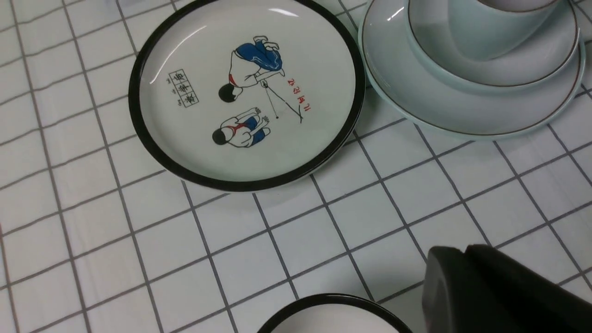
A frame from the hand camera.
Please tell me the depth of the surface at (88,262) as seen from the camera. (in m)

0.311 m

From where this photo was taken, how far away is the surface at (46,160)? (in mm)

343 mm

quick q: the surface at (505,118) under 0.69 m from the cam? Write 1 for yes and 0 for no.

1

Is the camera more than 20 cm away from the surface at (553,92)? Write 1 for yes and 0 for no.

1

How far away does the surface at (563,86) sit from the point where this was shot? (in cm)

33.2 cm

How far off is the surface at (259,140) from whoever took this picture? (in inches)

13.3 in

